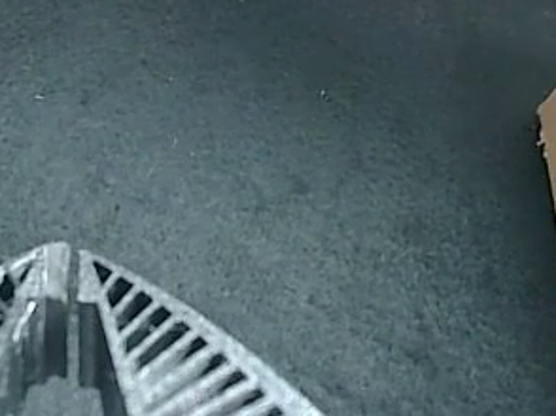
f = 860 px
Compute the norm of the vector from the spot at (468, 377) to the spot at (364, 36). [m] Reply in plain English. Answer: A string stretched from the spot at (468, 377) to the spot at (364, 36) would measure 0.10 m.
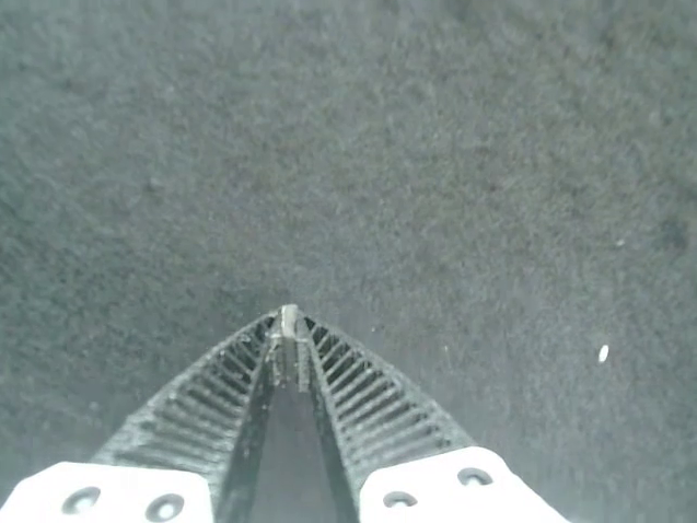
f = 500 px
Compute the norm of the vector from the spot at (184, 77) to the spot at (348, 475). [m] Reply in plain English. Answer: A string stretched from the spot at (184, 77) to the spot at (348, 475) would measure 0.09 m.
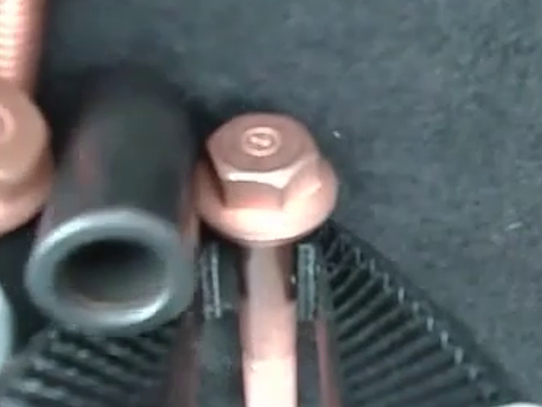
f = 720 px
Compute the norm of the vector from the spot at (7, 67) to the spot at (181, 348). [m] Reply in plain English. Answer: A string stretched from the spot at (7, 67) to the spot at (181, 348) would measure 0.04 m.
